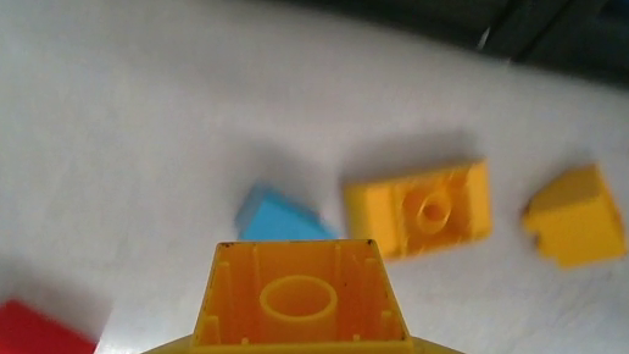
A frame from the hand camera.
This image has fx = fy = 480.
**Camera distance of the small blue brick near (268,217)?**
16.8 centimeters

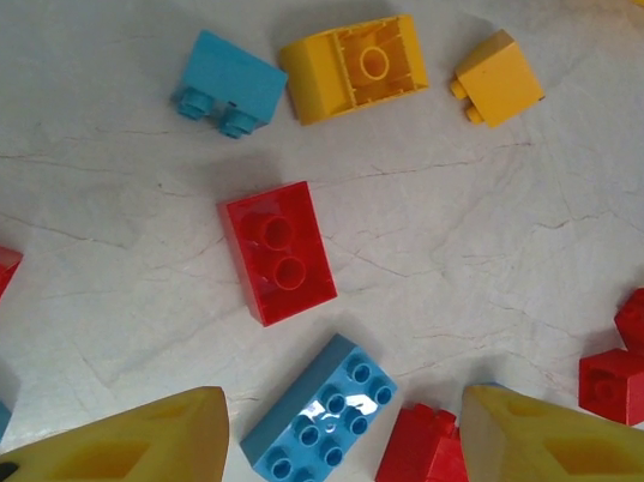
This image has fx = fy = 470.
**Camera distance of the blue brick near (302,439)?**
18.8 centimeters

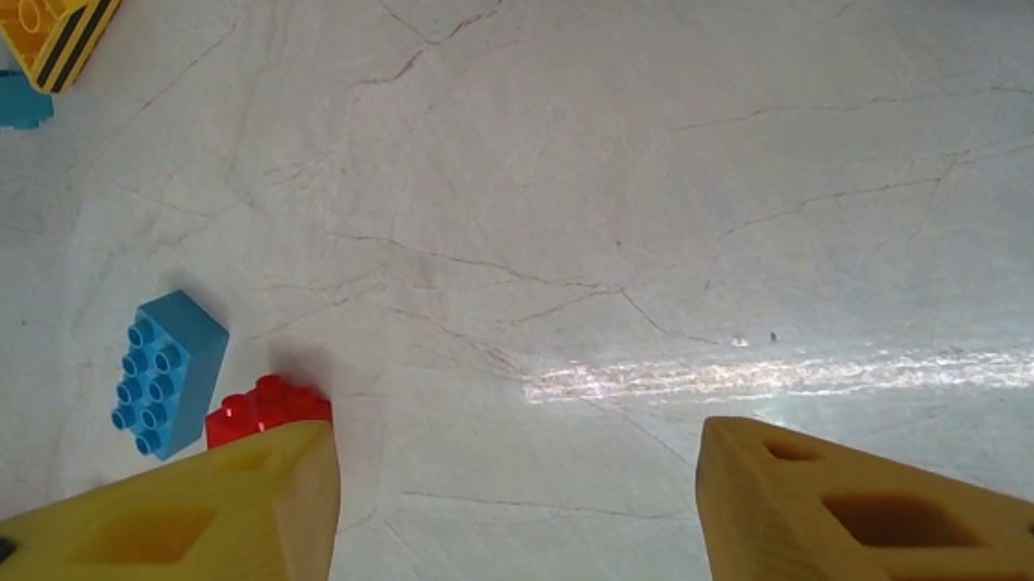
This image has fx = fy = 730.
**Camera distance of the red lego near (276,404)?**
25.8 centimeters

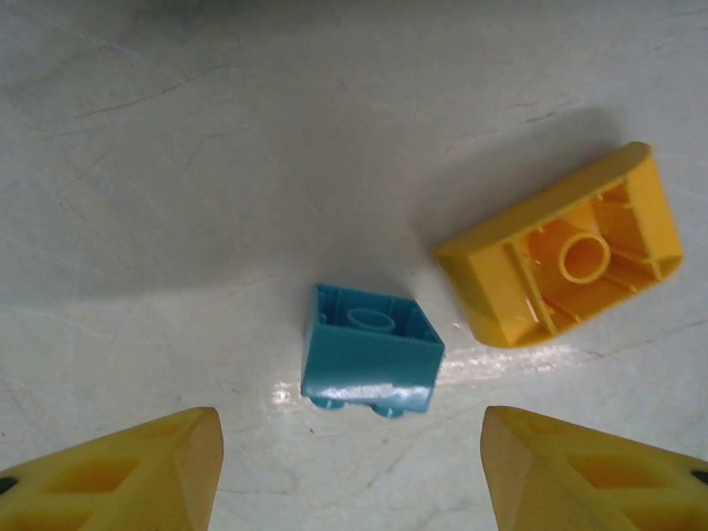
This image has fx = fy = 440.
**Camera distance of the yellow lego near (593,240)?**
10.9 centimeters

